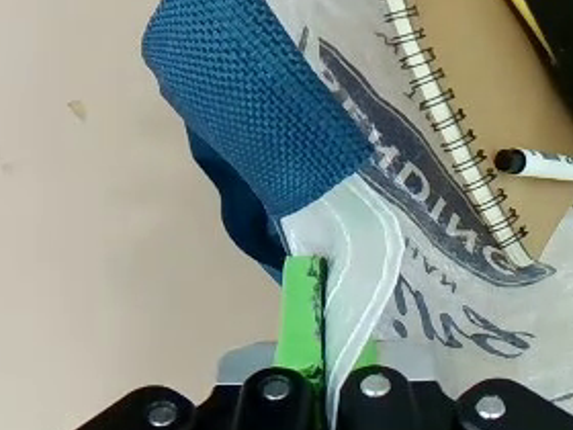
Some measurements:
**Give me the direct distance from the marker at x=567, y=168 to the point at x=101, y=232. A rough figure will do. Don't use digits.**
Twenty-five centimetres

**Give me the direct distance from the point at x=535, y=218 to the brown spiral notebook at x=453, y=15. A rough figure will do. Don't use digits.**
Nine centimetres

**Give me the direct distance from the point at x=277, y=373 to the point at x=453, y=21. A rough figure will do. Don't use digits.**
Twenty-one centimetres

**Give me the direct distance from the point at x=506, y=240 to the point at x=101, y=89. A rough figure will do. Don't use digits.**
Twenty-four centimetres

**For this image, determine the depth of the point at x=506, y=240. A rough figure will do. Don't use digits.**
Twenty-seven centimetres

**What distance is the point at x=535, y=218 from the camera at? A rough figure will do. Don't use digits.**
Twenty-eight centimetres

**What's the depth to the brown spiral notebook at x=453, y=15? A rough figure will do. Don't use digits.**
Twenty-eight centimetres

